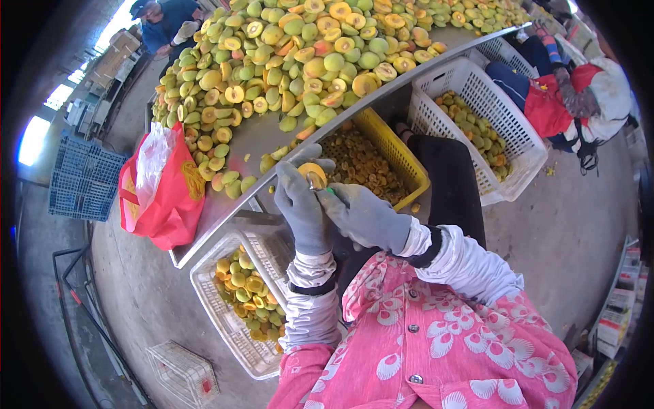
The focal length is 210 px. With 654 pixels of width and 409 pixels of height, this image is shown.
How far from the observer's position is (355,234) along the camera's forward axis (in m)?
0.264

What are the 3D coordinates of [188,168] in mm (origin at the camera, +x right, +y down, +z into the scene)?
(-419, -129, 479)

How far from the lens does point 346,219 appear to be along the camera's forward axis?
25.8 cm

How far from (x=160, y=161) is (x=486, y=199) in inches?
39.40

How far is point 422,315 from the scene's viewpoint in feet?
0.823

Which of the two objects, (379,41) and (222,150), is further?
(222,150)

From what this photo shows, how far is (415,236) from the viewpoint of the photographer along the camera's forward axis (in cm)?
24.5

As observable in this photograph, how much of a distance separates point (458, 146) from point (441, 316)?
14.35 inches

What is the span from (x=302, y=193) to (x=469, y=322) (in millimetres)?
275

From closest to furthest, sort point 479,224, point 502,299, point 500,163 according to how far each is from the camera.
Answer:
point 502,299 → point 479,224 → point 500,163

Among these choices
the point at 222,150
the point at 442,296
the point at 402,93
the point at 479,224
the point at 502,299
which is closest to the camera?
the point at 502,299

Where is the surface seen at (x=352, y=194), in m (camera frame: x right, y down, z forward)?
(0.022, -0.025, 0.264)

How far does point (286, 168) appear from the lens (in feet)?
0.821

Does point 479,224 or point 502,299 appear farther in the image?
point 479,224

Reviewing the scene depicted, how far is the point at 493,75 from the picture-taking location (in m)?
0.527

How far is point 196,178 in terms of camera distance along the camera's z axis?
494 millimetres

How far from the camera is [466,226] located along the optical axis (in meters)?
0.411

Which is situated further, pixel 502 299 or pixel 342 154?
pixel 342 154

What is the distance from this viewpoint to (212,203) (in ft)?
1.912

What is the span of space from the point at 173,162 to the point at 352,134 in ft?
2.450

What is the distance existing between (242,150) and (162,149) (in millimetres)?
267

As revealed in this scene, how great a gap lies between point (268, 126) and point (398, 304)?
56.7 centimetres

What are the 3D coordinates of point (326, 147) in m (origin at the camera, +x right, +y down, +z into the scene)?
(-0.045, -0.308, 0.940)
